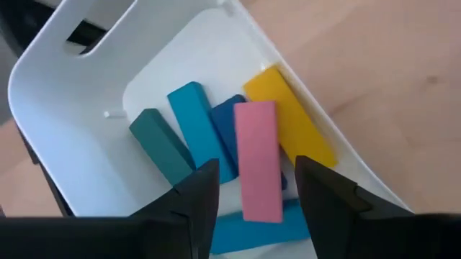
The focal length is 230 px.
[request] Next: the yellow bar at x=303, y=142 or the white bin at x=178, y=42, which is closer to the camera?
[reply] yellow bar
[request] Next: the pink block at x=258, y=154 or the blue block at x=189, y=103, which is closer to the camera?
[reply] pink block
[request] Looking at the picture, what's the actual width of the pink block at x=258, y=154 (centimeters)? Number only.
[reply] 2.5
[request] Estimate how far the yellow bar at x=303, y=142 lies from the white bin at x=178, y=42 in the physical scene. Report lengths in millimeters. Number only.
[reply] 125
